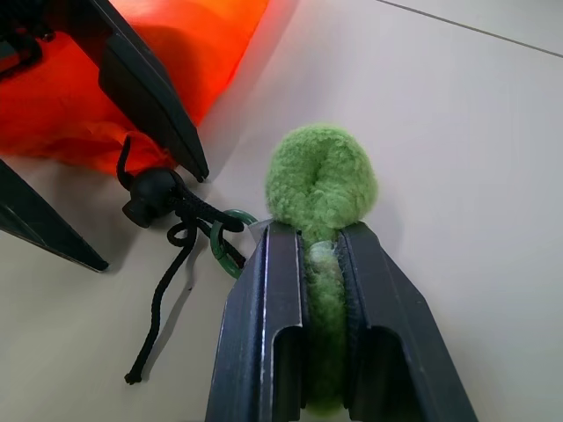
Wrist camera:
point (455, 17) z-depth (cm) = 20.9
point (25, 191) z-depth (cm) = 9.9
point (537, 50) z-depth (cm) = 18.8
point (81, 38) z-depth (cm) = 12.3
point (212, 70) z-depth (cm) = 15.7
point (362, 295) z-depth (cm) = 6.3
